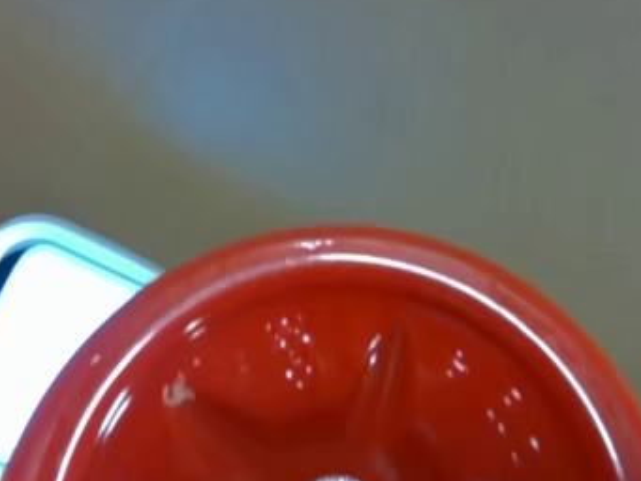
Input: Work out how far the spot at (583, 55) is from the camera's viewpoint. Report lengths in mm.
Output: 217
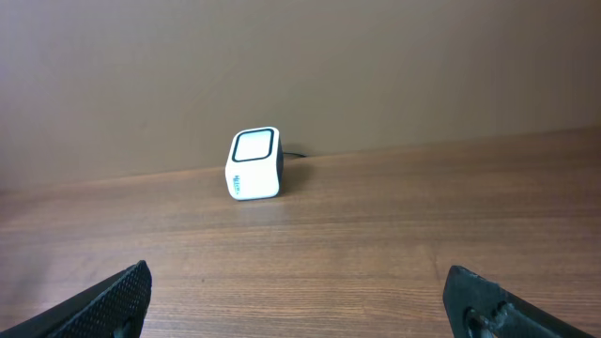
Input: Work out how far the spot at (491, 187) is from the camera's viewpoint. Report lengths in mm.
Output: 425
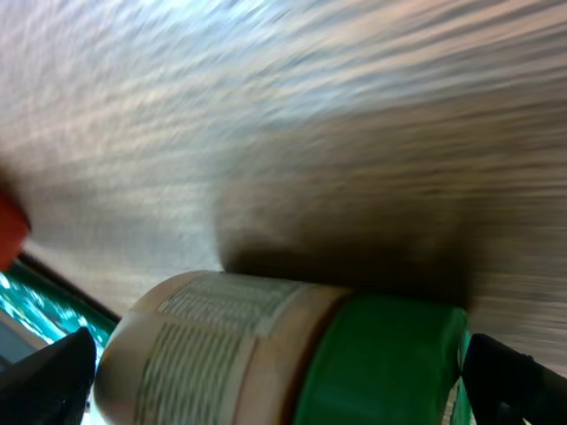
Input: Work out how far the spot at (559, 194) is from the camera's viewpoint. Report lengths in mm.
Output: 68
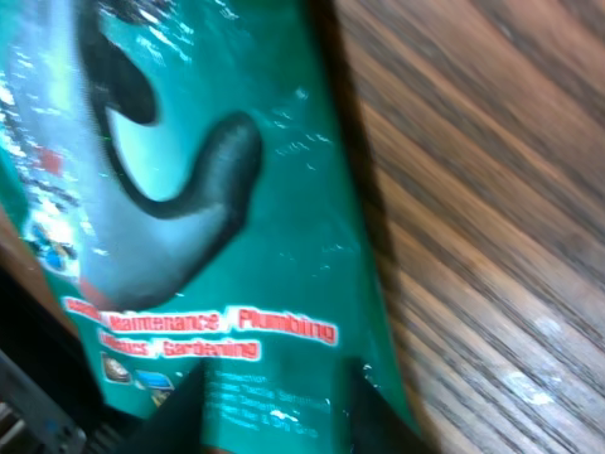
Input: Work out how far the spot at (415, 59) is from the camera's viewpoint. Report lengths in mm.
Output: 74
